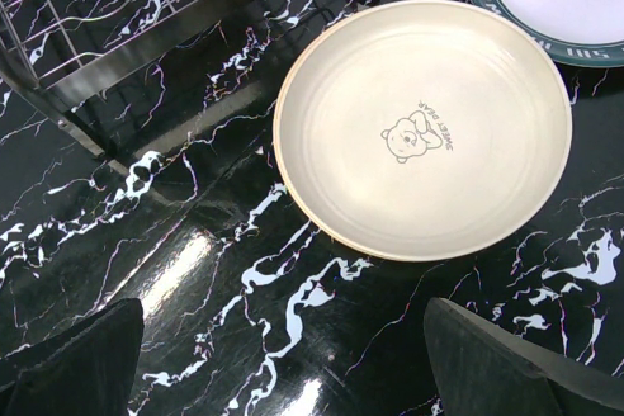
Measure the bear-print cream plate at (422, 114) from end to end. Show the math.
Physical size ≈ 20.0 cm
Opposite edges: (274, 130), (571, 130)
Size in the image = 571 − 274 = 297 px
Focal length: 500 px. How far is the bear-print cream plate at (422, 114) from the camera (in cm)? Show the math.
Depth = focal length × physical size / size in the image = 500 × 20.0 / 297 = 33.7 cm
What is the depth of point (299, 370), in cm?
35.5
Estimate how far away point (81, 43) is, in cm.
43.7
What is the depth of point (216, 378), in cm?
36.2
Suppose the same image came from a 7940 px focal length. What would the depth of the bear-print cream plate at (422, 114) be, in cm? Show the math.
Depth = focal length × physical size / size in the image = 7940 × 20.0 / 297 = 534.7 cm
